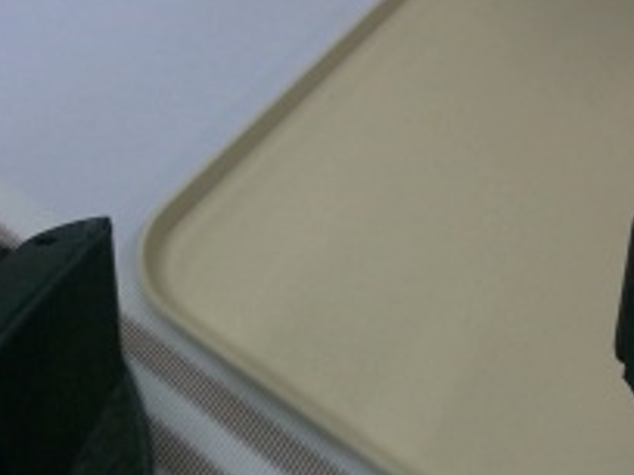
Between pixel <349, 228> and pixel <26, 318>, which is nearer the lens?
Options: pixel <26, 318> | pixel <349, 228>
pixel <26, 318>

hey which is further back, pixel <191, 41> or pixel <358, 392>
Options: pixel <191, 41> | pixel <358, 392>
pixel <191, 41>

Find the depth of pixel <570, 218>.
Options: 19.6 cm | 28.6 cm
28.6 cm

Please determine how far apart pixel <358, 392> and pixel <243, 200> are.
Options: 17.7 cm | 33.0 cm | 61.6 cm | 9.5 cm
9.5 cm

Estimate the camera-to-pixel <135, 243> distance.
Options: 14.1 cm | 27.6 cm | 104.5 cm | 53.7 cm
27.6 cm

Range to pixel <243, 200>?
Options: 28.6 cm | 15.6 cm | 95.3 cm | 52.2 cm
28.6 cm

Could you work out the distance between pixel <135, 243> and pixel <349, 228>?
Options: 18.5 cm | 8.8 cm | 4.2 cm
8.8 cm

